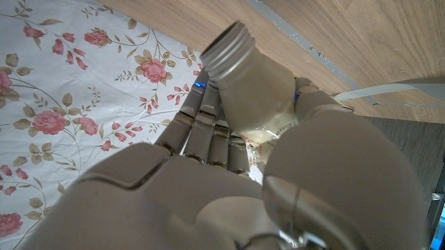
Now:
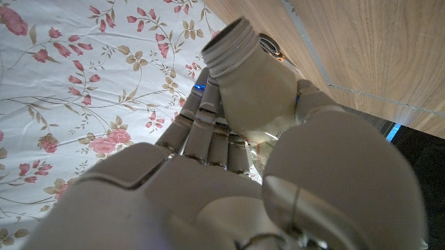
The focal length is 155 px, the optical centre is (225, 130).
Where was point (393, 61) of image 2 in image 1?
out of view
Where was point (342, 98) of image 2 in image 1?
[393, 113]
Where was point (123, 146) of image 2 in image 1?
hidden
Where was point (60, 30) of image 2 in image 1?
[119, 122]
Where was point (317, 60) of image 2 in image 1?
[353, 85]
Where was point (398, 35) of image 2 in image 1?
out of view
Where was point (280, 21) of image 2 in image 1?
[305, 64]
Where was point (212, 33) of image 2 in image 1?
hidden
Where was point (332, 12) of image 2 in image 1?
[367, 47]
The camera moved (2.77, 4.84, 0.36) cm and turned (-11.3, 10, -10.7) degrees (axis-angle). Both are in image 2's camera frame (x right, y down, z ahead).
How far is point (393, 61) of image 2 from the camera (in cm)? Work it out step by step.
Match in image 1: out of view, so can't triangulate
Estimated depth ≈ 29.0 cm
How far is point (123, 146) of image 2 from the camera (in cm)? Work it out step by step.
Match in image 1: hidden, so can't triangulate
Estimated depth ≈ 49.1 cm
